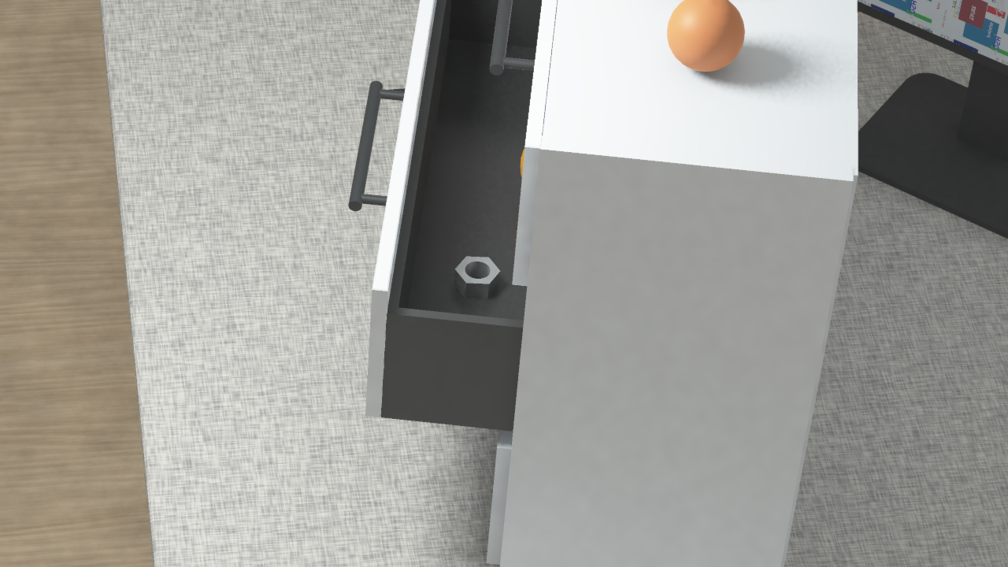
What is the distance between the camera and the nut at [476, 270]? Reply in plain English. Measured from the camera, the nut at [476, 270] is 255 cm away.
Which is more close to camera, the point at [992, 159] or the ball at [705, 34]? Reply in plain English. Between the point at [992, 159] and the ball at [705, 34], the lens is nearest to the ball at [705, 34].
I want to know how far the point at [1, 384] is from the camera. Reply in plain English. In camera coordinates, the point at [1, 384] has a depth of 384 cm.
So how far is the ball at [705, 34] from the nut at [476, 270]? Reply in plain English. The ball at [705, 34] and the nut at [476, 270] sit about 39 cm from each other.
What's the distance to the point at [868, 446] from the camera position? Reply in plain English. From the lens, the point at [868, 446] is about 269 cm away.
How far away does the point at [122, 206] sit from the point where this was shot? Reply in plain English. The distance between the lens and the point at [122, 206] is 285 cm.
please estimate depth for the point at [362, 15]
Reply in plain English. The point at [362, 15] is at a depth of 308 cm.
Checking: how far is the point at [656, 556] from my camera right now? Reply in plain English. The point at [656, 556] appears at a camera distance of 248 cm.
